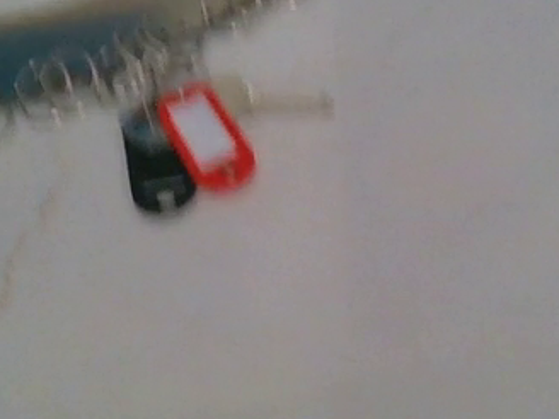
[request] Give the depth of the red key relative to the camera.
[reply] 22.9cm
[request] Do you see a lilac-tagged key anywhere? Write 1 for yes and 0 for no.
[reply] 0
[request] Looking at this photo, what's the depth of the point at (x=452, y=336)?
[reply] 18.3cm
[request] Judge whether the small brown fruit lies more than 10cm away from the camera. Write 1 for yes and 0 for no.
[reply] I can't spot any small brown fruit.
